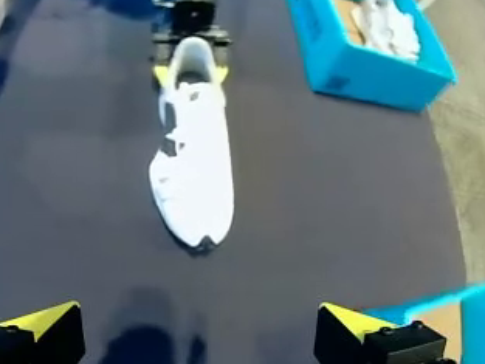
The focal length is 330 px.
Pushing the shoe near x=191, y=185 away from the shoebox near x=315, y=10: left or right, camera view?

left

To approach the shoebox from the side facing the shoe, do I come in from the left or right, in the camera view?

left

